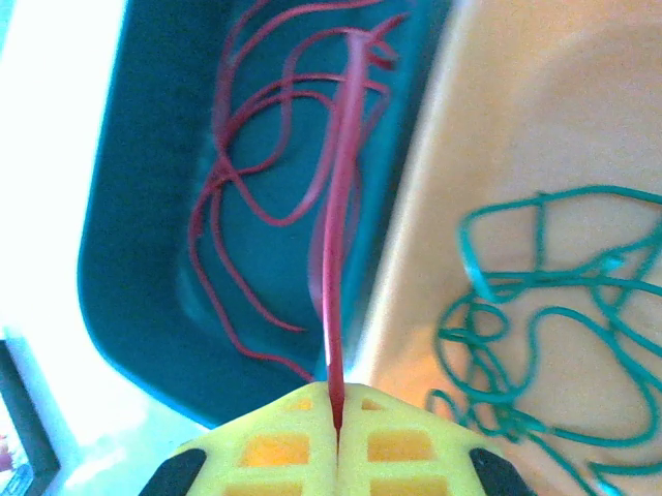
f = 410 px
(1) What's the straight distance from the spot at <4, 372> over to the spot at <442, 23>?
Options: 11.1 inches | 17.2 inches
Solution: 17.2 inches
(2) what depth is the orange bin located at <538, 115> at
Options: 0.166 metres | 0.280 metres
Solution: 0.166 metres
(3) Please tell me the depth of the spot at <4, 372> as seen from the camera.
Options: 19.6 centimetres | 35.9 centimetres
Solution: 35.9 centimetres
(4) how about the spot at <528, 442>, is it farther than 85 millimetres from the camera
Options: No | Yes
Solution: Yes
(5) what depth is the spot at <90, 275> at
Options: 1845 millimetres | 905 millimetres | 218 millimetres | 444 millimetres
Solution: 218 millimetres
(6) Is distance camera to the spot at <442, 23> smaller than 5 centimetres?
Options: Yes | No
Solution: No
